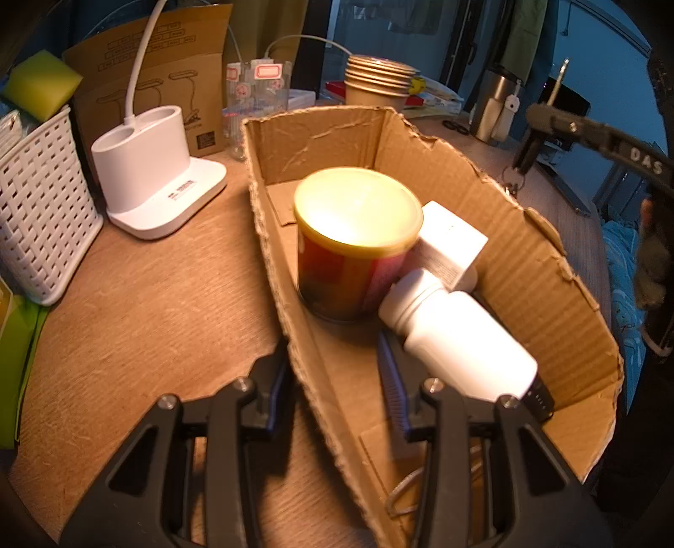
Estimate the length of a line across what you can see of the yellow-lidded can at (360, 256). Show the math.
Actual size ≈ 7.2 cm
Edge pixels: (355, 167), (364, 312)
Apparent size = √((364 − 355)² + (312 − 167)²) = 145 px
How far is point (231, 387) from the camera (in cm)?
7.5
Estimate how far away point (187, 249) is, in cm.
15.6
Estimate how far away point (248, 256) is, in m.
0.159
